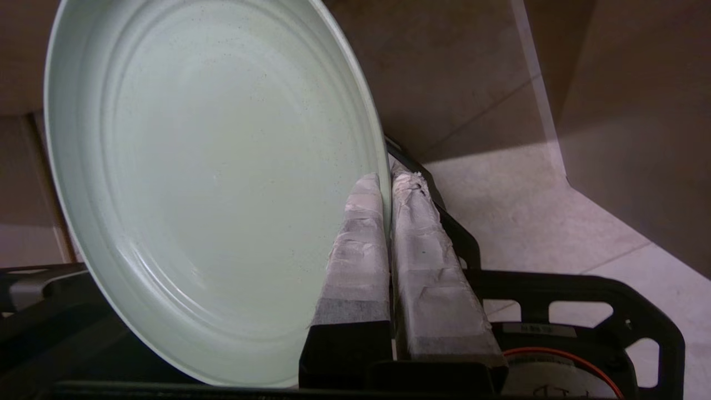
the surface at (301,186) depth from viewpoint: 17.1cm
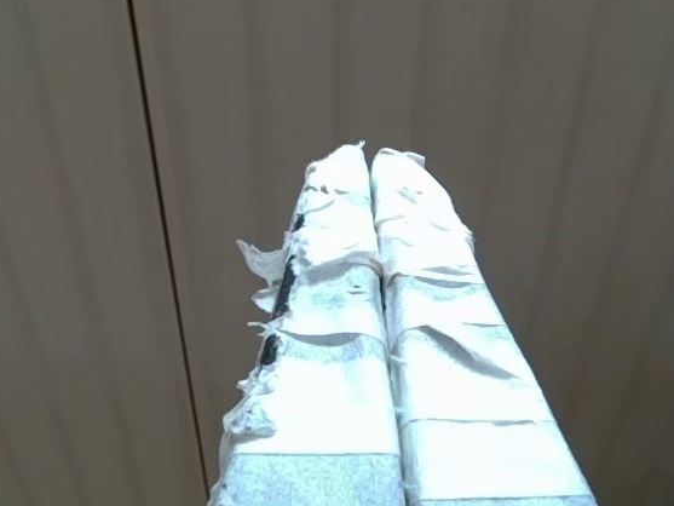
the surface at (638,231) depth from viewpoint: 51.9cm
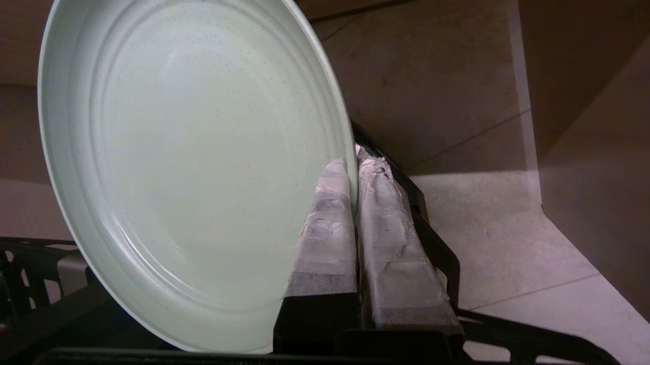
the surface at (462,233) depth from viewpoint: 70.3cm
